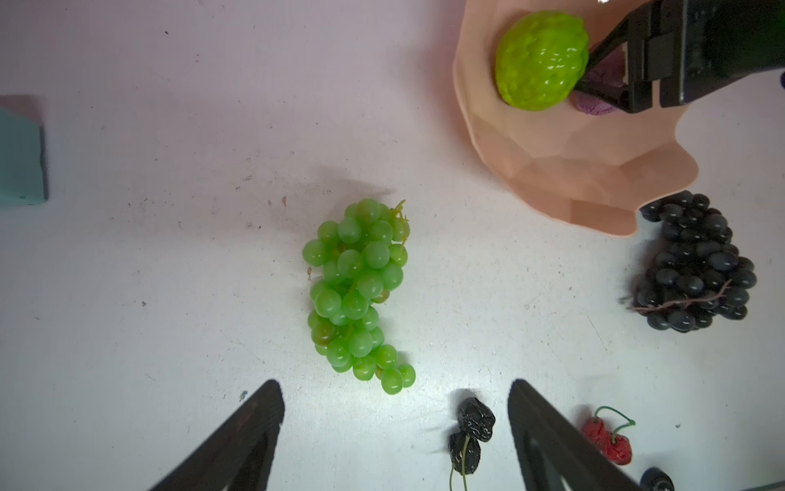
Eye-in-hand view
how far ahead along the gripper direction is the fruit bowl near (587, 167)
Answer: Approximately 224 millimeters.
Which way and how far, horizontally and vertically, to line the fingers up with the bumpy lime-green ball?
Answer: 125 millimeters right; 120 millimeters up.
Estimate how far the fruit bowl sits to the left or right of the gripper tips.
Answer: 206 millimeters right.
